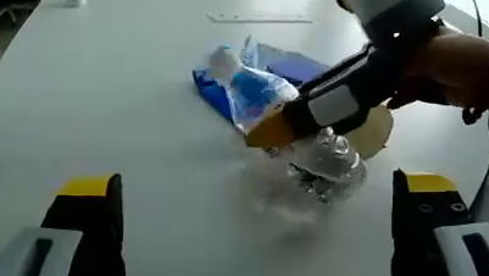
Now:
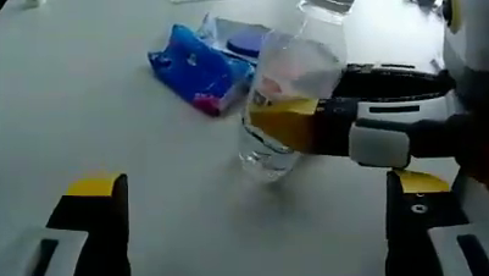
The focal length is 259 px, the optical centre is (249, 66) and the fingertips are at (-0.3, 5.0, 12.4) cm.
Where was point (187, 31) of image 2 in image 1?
[231, 53]
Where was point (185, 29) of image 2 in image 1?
[230, 51]
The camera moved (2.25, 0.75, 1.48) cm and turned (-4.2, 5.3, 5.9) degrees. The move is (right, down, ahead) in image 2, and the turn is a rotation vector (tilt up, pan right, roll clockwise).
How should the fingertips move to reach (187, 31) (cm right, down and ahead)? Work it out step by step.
Match in image 1: (231, 53)
Lens distortion: too large to triangulate
Estimated depth ≈ 32.9 cm
Right of the camera ≈ -8.1 cm
Down from the camera ≈ -4.6 cm
From the fingertips = (right, down, depth) - fingertips = (-8.1, -4.6, 32.9) - (-0.3, 5.0, 12.4) = (-7.8, -9.6, 20.5) cm
Is that point where the fingertips would close? no
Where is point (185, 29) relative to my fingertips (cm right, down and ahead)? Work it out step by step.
Match in image 1: (230, 51)
Lens distortion: too large to triangulate
Estimated depth ≈ 32.9 cm
Right of the camera ≈ -8.3 cm
Down from the camera ≈ -4.8 cm
From the fingertips = (right, down, depth) - fingertips = (-8.3, -4.8, 32.9) - (-0.3, 5.0, 12.4) = (-8.0, -9.8, 20.5) cm
Is that point where the fingertips would close? no
